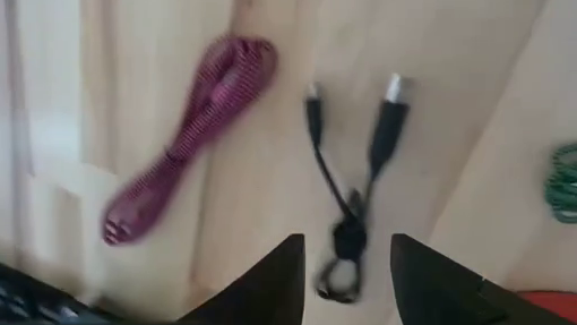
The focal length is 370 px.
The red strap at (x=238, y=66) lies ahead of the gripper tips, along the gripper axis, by 10 cm.
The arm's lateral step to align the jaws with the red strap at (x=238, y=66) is 5 cm left.
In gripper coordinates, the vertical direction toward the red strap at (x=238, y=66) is up.
